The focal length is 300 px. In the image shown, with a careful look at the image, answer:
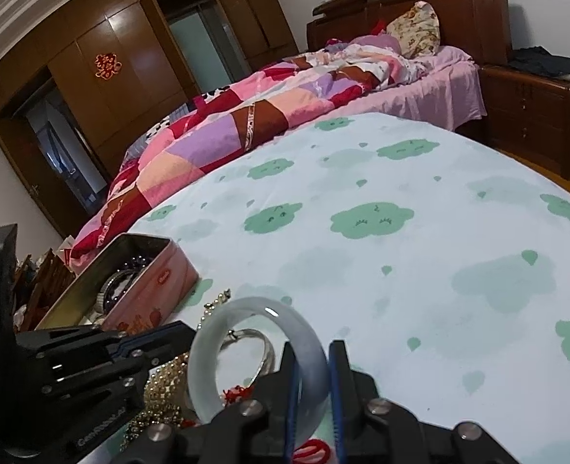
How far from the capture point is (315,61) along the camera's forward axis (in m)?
1.489

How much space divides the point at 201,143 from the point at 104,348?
3.008 feet

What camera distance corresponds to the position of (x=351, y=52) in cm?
127.5

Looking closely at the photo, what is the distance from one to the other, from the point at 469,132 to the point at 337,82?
2.431ft

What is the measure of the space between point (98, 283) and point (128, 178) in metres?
1.121

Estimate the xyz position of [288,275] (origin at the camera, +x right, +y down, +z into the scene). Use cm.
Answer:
(0.3, 3.4, 23.0)

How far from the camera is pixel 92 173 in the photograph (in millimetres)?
4111

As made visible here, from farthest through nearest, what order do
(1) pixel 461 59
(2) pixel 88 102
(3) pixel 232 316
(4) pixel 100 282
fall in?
(2) pixel 88 102 → (1) pixel 461 59 → (4) pixel 100 282 → (3) pixel 232 316

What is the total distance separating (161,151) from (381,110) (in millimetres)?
880

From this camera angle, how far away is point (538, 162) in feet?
3.341

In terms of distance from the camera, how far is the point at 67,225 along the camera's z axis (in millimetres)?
2937

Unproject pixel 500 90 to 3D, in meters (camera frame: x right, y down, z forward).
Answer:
(0.992, -0.732, 1.028)

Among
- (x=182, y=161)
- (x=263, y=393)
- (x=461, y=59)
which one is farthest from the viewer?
(x=461, y=59)

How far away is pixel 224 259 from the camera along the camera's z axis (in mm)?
286

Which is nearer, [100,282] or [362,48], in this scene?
[100,282]

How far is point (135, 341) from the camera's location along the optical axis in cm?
16.0

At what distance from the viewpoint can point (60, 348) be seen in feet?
0.450

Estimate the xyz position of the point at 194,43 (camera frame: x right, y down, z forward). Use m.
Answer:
(-1.243, -2.568, 3.297)

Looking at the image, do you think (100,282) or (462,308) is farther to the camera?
(100,282)

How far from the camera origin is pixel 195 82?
9.007 feet

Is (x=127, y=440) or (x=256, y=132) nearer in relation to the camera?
(x=127, y=440)

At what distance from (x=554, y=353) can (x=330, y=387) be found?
11.5 centimetres

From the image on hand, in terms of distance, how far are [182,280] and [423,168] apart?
0.255 meters
